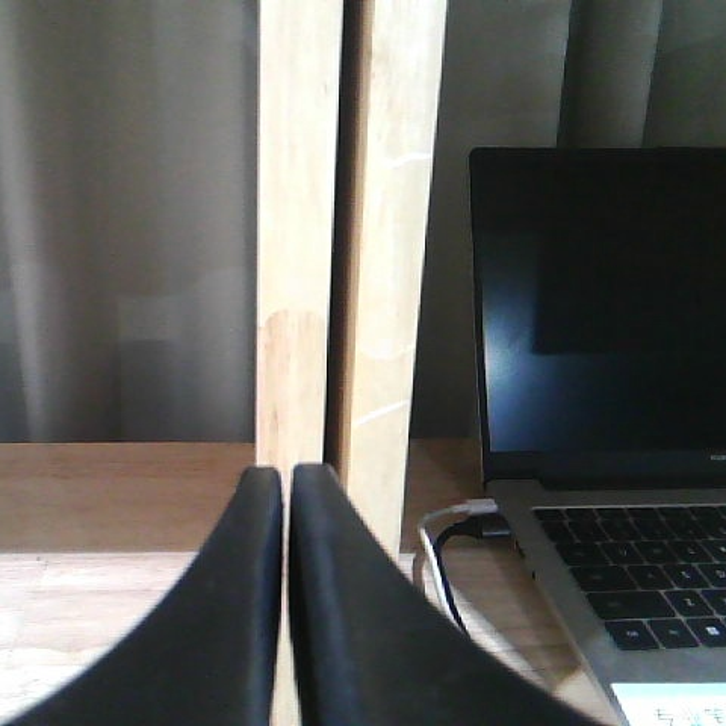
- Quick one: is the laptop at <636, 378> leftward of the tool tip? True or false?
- False.
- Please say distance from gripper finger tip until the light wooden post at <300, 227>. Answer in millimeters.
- About 102 mm.
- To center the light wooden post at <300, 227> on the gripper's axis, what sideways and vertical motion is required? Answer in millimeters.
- Right 6 mm; up 22 mm.
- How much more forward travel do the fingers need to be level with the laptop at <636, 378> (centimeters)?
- About 31.4 cm.
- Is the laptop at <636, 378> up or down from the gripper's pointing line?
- Down.
